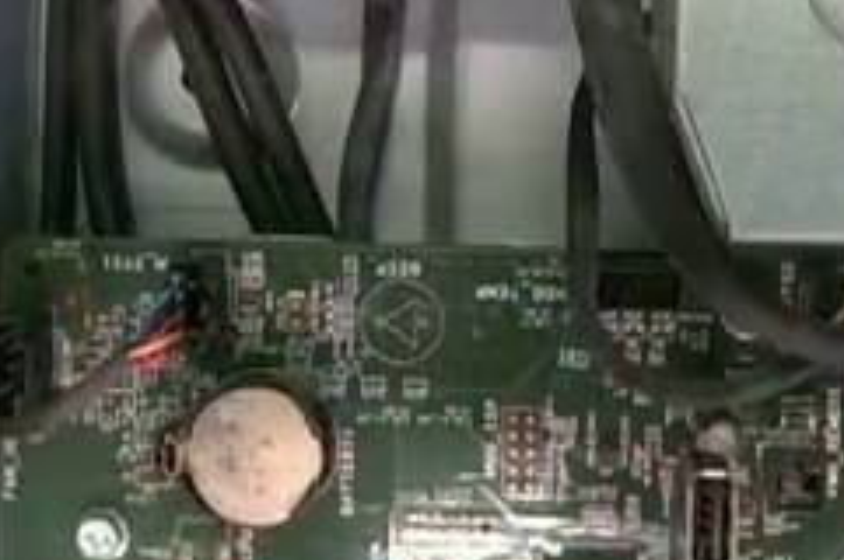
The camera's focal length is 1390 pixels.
Suppose two copies of the round coin battery at pixel (250, 456) slid sideways at the same speed in opposite directions. Which way, left or right, is the one that exits the photo last going? Answer: right
After a quarter turn to the left, which edge would the round coin battery at pixel (250, 456) be closer to, the top or bottom? Answer: bottom
